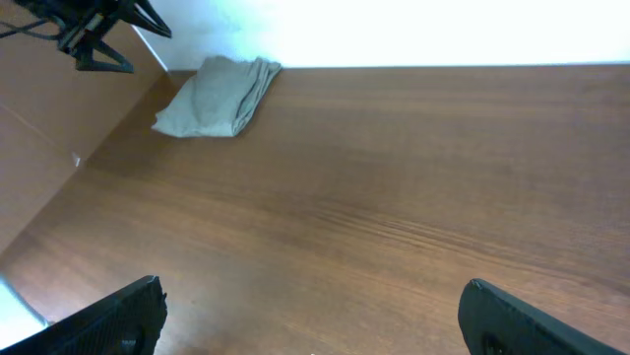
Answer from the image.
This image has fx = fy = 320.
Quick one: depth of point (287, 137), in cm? 70.8 centimeters, roughly.
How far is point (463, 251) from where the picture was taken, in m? Estimated at 0.450 meters.
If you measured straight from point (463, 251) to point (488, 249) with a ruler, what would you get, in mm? 33 millimeters
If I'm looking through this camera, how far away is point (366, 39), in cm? Point (366, 39) sits about 71.9 centimeters away.
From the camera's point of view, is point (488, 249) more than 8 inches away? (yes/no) Yes
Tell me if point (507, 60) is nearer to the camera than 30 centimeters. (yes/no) No
